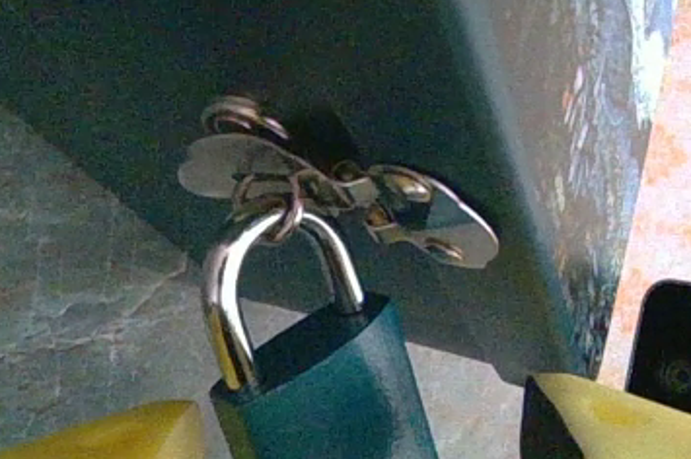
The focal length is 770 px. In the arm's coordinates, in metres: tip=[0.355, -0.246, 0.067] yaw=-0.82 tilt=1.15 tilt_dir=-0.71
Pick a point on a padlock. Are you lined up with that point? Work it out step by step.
Padlock: pixel (322, 434)
Spot straight below the gripper: (360, 417)
Gap right in the picture ≈ -0.007 m
Gap up in the picture ≈ 0.003 m
Picture right, in the arm's axes = (cos(yaw), sin(yaw)) = (cos(-0.82), sin(-0.82)) = (0.682, -0.731)
Picture up, in the arm's axes = (-sin(yaw), cos(yaw)) = (0.731, 0.682)
Move = gap right · picture right + gap up · picture up = -0.007 · (0.682, -0.731) + 0.003 · (0.731, 0.682) = (-0.003, 0.007) m
New position = tip + move = (0.355, -0.246) + (-0.003, 0.007) = (0.352, -0.239) m
Length of the move = √((-0.003)² + 0.007²) = 0.008 m
Lined up (within 0.02 m)? 0.008 < 0.02, so yes
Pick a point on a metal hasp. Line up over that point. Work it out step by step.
Metal hasp: pixel (380, 201)
Spot straight below the gripper: (360, 417)
Gap right in the picture ≈ 0.003 m
Gap up in the picture ≈ 0.028 m
Picture right, in the arm's axes = (cos(yaw), sin(yaw)) = (cos(-0.82), sin(-0.82)) = (0.682, -0.731)
Picture up, in the arm's axes = (-sin(yaw), cos(yaw)) = (0.731, 0.682)
Move = gap right · picture right + gap up · picture up = 0.003 · (0.682, -0.731) + 0.028 · (0.731, 0.682) = (0.023, 0.017) m
New position = tip + move = (0.355, -0.246) + (0.023, 0.017) = (0.378, -0.229) m
Length of the move = √(0.023² + 0.017²) = 0.029 m
Lined up already (within 0.02 m)? 0.029 ≥ 0.02, so no
